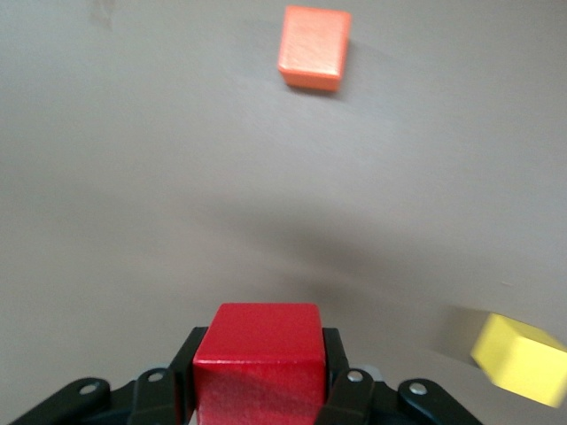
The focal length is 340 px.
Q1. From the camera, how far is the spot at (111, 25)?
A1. Around 12.9 inches.

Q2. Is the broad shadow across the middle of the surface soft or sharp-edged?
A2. Soft

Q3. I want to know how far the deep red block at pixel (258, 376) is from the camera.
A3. Around 4.9 inches.

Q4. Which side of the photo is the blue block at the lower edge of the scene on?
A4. Right side, but it's yellow, not blue

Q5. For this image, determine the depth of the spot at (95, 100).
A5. Around 13.4 inches.

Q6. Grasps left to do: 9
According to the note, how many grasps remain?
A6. 9 grasps

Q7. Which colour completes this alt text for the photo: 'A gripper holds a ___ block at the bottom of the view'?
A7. Red

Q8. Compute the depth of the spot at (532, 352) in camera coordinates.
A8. Around 11.1 inches.

